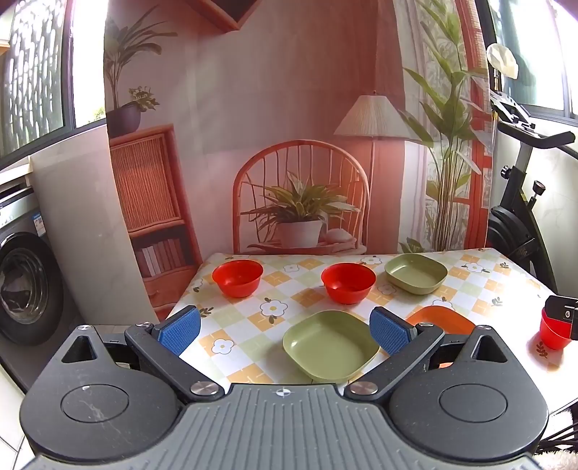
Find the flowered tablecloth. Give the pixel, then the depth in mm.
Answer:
(253,318), 535 mm

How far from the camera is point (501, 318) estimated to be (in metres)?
0.425

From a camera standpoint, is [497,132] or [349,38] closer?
[349,38]

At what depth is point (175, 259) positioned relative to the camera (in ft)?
2.738

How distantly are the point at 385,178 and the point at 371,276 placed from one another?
14.09 inches

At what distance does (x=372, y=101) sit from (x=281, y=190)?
374 millimetres

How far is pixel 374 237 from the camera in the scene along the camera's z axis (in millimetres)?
863

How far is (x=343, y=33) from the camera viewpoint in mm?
565

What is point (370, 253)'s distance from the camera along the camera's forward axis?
34.76 inches

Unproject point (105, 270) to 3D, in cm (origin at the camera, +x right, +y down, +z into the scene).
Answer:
(-86.9, 12.8, 110.9)

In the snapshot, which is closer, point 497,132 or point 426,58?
point 426,58

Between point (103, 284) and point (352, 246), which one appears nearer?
point (352, 246)

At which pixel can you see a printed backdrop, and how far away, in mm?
[253,127], 669 mm

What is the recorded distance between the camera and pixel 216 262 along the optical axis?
2.528 ft

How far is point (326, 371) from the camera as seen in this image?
0.401 meters

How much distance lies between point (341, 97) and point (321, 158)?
18.8cm

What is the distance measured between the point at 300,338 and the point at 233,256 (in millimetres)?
410

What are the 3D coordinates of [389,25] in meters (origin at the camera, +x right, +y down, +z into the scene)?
(0.310, -0.640, 0.553)

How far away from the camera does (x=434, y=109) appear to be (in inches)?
26.51

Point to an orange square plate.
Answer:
(439, 320)

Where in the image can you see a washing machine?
[25,282]
